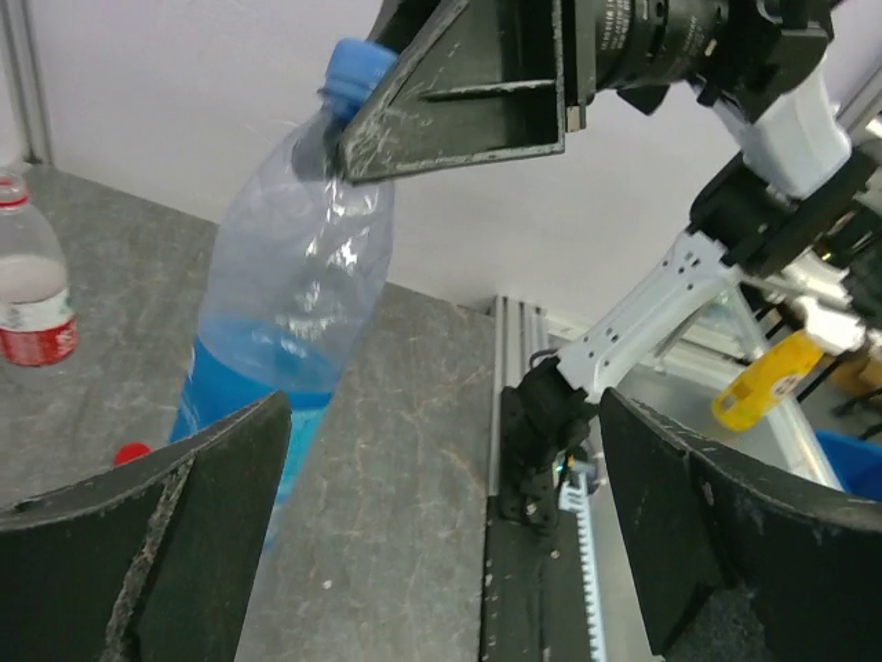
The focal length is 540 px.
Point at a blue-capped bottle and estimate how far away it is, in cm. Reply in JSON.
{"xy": [301, 254], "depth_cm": 17.4}
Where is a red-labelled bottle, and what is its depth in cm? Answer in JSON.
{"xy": [37, 324], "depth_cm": 46.7}
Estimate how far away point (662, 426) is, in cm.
11.1
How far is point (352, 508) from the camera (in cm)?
55.5
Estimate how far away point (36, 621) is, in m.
0.060
